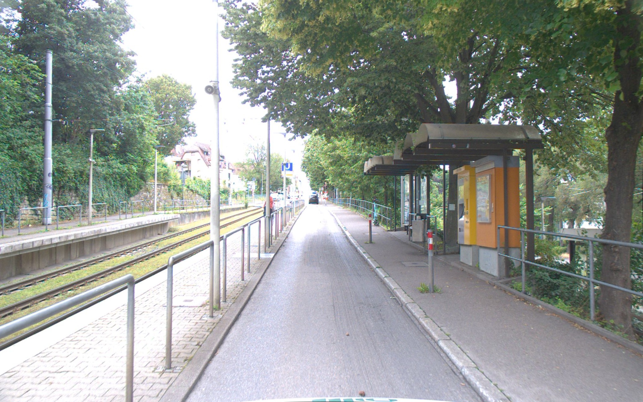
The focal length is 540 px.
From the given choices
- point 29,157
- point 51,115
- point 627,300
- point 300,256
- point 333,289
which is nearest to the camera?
point 627,300

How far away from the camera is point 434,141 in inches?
374

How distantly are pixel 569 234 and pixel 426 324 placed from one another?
2153 millimetres

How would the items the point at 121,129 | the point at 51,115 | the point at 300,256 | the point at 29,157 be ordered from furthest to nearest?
the point at 121,129 > the point at 51,115 > the point at 29,157 > the point at 300,256

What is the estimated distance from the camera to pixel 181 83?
2581 inches

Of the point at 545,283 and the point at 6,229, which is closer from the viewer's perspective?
the point at 545,283

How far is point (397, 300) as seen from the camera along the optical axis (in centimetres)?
838

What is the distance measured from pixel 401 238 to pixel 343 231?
16.3 ft

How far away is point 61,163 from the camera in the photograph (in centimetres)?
2689

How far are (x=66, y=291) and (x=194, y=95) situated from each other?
52.0m

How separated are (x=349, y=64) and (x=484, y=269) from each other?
4605 millimetres

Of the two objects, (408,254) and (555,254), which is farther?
(408,254)

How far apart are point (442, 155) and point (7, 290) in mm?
11863

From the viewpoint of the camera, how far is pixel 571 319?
20.9ft

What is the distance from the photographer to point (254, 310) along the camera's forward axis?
7.36m

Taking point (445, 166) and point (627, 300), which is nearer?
point (627, 300)

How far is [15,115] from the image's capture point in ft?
77.5

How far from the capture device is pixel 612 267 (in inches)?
274

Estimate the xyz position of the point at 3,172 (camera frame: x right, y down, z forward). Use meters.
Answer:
(-13.12, -0.96, 21.96)

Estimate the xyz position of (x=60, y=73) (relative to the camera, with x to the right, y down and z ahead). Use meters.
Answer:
(-13.47, -6.01, 27.35)

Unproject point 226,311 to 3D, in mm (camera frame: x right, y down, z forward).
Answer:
(-1283, 1396, 6946)

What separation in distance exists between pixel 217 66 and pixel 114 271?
42.1 feet

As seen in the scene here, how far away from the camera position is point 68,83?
97.8 ft
